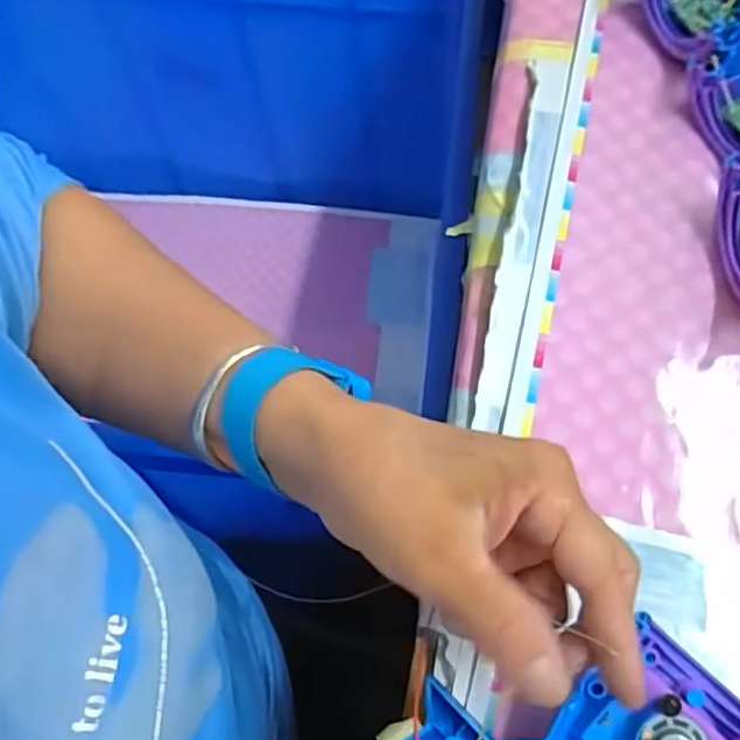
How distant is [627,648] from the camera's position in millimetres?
214

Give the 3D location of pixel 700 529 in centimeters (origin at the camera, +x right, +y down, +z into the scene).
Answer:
(15.7, 7.5, 29.3)

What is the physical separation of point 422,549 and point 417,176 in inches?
27.58

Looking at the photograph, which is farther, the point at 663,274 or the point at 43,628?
the point at 663,274

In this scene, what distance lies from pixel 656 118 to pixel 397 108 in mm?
417

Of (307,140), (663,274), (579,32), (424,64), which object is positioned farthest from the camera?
(307,140)

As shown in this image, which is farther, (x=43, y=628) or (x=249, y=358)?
(x=249, y=358)

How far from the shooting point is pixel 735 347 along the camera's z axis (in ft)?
1.113

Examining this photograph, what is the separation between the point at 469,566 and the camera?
0.682 feet

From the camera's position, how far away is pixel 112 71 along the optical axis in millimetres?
825

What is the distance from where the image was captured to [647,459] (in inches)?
12.23

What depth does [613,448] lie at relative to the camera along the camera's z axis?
316 millimetres

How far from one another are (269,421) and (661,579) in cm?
18.8

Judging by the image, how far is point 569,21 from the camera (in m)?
0.447

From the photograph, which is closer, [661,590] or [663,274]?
[661,590]

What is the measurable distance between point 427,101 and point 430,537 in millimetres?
647

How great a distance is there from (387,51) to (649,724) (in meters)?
0.668

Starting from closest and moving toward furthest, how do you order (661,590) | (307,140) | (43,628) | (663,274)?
1. (43,628)
2. (661,590)
3. (663,274)
4. (307,140)

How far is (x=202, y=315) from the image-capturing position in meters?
0.317

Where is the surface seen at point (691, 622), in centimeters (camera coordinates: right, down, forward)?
(14.6, 11.4, 27.4)

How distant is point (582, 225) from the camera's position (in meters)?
0.377

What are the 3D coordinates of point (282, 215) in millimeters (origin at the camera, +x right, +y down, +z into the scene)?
(-100, -180, 910)

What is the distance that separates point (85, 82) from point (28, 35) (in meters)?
0.060
